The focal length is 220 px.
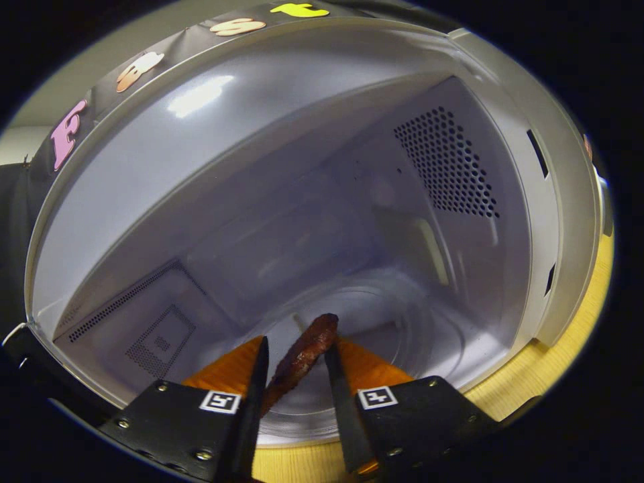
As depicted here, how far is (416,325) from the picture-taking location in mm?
168

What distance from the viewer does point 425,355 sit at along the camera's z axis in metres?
0.135

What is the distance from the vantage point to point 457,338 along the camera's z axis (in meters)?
0.130

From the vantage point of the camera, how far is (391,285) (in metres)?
0.235

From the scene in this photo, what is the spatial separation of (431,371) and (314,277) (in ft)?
0.730

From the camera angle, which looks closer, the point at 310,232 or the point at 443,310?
the point at 443,310

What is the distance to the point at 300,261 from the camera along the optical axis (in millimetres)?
306

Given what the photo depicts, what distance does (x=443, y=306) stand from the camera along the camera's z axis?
0.166 m

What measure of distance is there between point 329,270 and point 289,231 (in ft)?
0.283

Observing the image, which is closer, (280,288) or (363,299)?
(363,299)

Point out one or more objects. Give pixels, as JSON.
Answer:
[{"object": "microwave", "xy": [557, 221]}, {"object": "round glass turntable", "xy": [429, 329]}, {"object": "light wooden tabletop", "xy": [530, 386]}]

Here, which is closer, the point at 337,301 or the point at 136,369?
the point at 136,369

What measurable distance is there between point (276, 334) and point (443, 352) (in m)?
0.212

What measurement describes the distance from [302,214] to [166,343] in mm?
256

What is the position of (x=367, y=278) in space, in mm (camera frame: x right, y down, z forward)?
(58, 53, 268)

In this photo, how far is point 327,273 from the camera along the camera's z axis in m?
0.315

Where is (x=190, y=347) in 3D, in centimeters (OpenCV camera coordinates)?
(-16.7, 15.8, 21.6)

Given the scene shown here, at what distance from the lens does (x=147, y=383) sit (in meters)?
0.118
